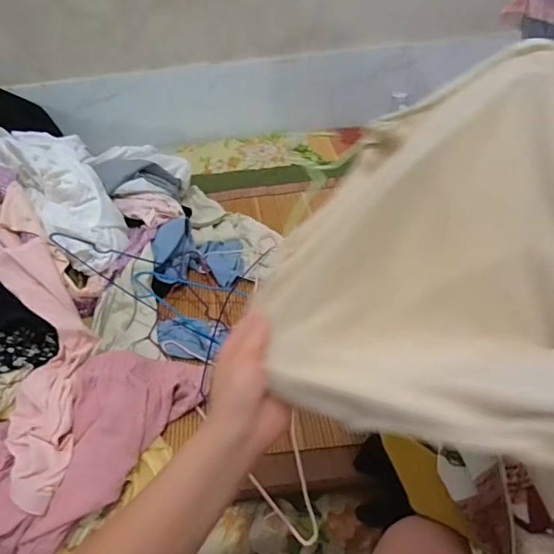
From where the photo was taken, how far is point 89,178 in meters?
0.864

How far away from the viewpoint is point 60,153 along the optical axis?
0.927 metres

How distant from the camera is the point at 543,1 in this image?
1302mm

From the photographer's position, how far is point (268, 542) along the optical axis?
0.565 metres

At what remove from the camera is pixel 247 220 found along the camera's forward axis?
1045 mm

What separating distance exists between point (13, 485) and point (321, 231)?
492mm

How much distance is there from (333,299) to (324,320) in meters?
0.021

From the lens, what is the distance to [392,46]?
4.671 feet

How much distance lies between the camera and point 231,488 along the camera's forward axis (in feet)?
1.136

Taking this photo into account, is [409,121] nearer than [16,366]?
Yes

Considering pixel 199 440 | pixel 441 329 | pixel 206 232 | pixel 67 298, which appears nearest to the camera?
pixel 199 440

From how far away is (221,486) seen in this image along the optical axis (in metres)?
0.343

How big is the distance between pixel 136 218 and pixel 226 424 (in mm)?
701

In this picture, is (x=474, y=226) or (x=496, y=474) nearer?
(x=474, y=226)

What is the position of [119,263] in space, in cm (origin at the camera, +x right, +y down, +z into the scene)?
(-30.2, -2.6, 84.4)

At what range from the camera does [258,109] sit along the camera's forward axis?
1.464 meters

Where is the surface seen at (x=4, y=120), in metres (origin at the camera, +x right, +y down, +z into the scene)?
(-0.767, -0.441, 1.235)

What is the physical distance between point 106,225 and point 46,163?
230mm

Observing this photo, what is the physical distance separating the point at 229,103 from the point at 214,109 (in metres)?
0.050

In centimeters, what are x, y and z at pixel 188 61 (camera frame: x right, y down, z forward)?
(-26.9, -65.0, 135.3)

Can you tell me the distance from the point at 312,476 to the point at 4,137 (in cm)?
97.0

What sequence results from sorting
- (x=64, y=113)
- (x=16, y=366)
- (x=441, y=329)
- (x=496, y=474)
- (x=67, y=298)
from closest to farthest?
(x=441, y=329)
(x=496, y=474)
(x=16, y=366)
(x=67, y=298)
(x=64, y=113)

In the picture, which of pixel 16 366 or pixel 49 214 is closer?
pixel 16 366
